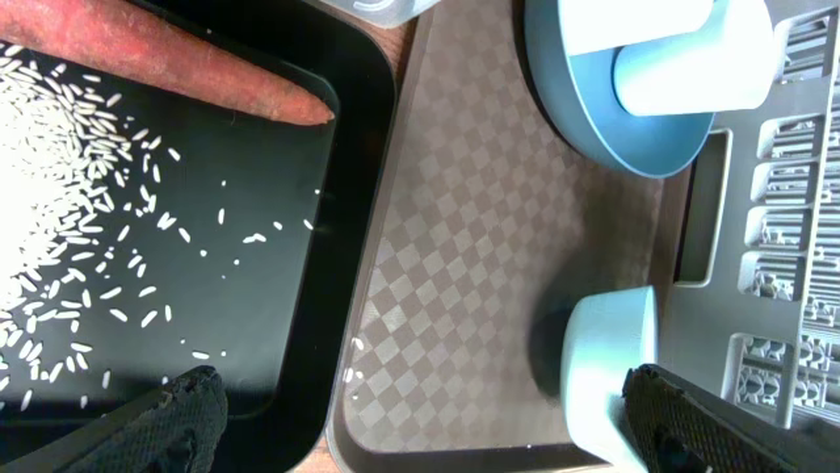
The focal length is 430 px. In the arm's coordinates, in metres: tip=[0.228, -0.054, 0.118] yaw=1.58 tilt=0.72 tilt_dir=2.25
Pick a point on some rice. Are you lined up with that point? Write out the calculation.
Rice: at (79, 237)
Going straight down, the gripper lands at: (270, 303)
Offset right in the picture ≈ -0.070 m
Offset up in the picture ≈ 0.031 m
Picture right, in the arm's axes = (cos(yaw), sin(yaw)) = (cos(1.58), sin(1.58)) = (-0.009, 1.000)
Picture up, in the arm's axes = (-sin(yaw), cos(yaw)) = (-1.000, -0.009)
Move = offset right × picture right + offset up × picture up = -0.070 × (-0.009, 1.000) + 0.031 × (-1.000, -0.009) = (-0.030, -0.070) m
Target = tip + move = (0.228, -0.054) + (-0.030, -0.070) = (0.198, -0.124) m
Length of the move = √((-0.030)² + (-0.070)²) = 0.076 m
Lined up (within 0.02 m)? 0.076 ≥ 0.02, so no
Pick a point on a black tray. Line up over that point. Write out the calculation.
Black tray: at (263, 145)
Going straight down, the gripper lands at: (270, 303)
Offset right in the picture ≈ -0.003 m
Offset up in the picture ≈ 0.071 m
Picture right, in the arm's axes = (cos(yaw), sin(yaw)) = (cos(1.58), sin(1.58)) = (-0.009, 1.000)
Picture up, in the arm's axes = (-sin(yaw), cos(yaw)) = (-1.000, -0.009)
Move = offset right × picture right + offset up × picture up = -0.003 × (-0.009, 1.000) + 0.071 × (-1.000, -0.009) = (-0.071, -0.004) m
Target = tip + move = (0.228, -0.054) + (-0.071, -0.004) = (0.157, -0.058) m
Length of the move = √((-0.071)² + (-0.004)²) = 0.071 m
Lined up before moving (within 0.02 m)? 0.071 ≥ 0.02, so no
